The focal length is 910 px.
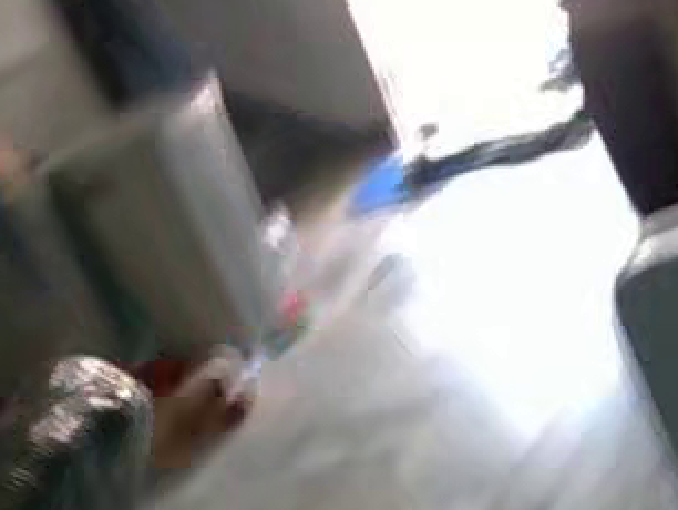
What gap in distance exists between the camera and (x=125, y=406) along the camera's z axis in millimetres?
95

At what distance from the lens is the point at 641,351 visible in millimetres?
457

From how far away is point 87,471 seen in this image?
0.261 feet

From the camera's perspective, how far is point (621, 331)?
18.51 inches

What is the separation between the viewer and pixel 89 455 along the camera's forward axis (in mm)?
81
